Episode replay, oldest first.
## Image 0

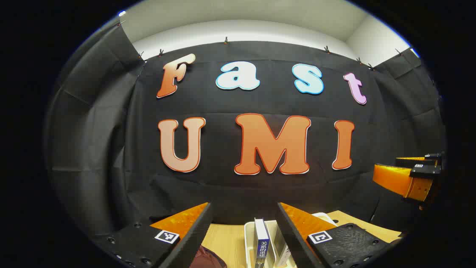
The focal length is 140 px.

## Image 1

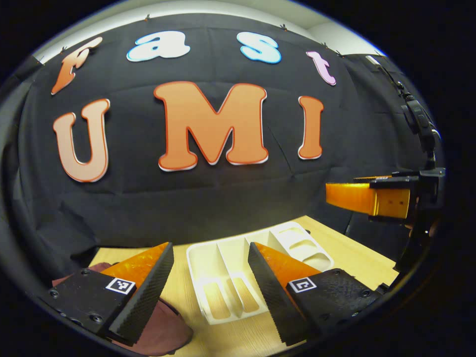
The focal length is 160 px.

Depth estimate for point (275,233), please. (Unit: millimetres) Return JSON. {"estimate_mm": 432}
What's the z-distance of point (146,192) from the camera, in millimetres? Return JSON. {"estimate_mm": 446}
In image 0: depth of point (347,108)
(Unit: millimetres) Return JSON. {"estimate_mm": 610}
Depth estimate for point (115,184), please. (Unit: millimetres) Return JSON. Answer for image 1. {"estimate_mm": 399}
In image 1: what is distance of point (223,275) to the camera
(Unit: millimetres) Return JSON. {"estimate_mm": 431}
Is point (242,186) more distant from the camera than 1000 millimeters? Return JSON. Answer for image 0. {"estimate": false}
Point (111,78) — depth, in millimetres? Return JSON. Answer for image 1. {"estimate_mm": 283}
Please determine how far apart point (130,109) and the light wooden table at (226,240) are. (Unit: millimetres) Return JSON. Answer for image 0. {"estimate_mm": 1025}
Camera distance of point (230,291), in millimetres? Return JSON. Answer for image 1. {"estimate_mm": 374}
